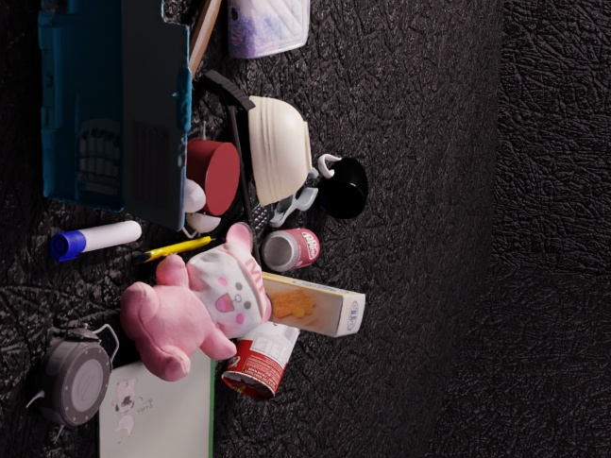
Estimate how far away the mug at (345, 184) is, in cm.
154.8
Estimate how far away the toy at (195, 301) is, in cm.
105.0
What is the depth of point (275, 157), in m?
1.16
